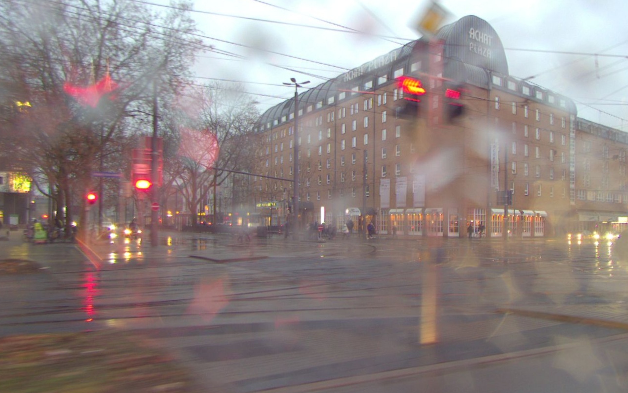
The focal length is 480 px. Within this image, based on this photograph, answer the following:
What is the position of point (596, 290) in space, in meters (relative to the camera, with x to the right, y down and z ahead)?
(6.76, 2.15, 11.39)

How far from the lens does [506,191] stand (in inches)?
2381

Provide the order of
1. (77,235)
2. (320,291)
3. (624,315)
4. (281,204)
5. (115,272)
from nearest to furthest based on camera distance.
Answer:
1. (624,315)
2. (115,272)
3. (77,235)
4. (320,291)
5. (281,204)

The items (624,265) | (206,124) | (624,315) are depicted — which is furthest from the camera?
(206,124)

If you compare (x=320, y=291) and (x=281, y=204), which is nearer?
(x=320, y=291)

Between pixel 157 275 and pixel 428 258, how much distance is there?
31.9 m

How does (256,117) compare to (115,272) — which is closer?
(115,272)

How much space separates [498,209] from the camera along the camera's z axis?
60.5 metres

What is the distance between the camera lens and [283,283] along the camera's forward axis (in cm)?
1222

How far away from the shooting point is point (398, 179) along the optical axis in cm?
6580

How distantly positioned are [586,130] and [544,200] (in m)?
54.9

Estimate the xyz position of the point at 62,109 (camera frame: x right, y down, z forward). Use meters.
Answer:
(-17.62, -5.88, 34.29)

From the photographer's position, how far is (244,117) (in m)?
62.0

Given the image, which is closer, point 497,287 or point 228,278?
point 497,287

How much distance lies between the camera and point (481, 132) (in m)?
64.8

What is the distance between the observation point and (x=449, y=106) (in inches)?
242

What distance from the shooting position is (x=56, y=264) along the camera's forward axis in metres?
16.1

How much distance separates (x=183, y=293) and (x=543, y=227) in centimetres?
7492

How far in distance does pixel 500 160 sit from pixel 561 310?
64019 mm

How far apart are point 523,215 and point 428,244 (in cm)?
7170

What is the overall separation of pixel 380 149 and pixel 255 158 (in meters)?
27.6

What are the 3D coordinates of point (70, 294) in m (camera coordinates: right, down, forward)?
(-5.09, 1.96, 10.12)

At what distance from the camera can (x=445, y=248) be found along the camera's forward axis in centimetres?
598
